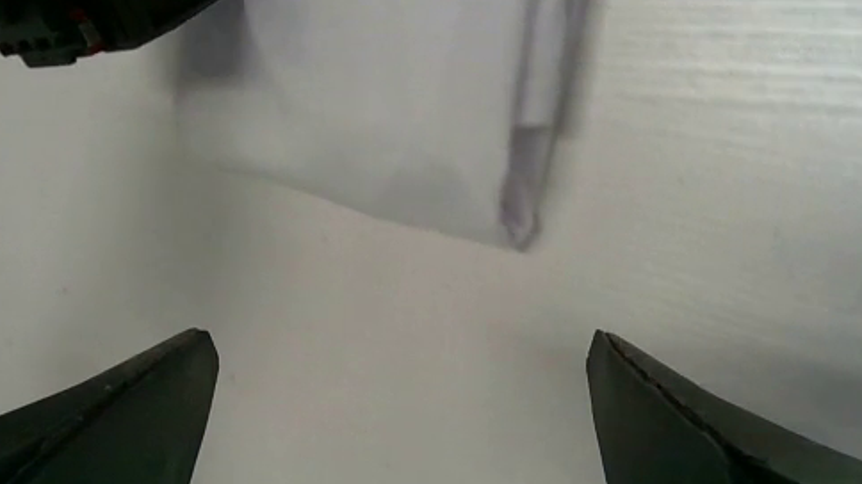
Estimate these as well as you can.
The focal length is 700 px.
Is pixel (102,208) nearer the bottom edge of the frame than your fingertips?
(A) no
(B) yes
A
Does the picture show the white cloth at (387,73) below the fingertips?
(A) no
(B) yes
A
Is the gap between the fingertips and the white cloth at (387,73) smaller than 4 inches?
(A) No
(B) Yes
A
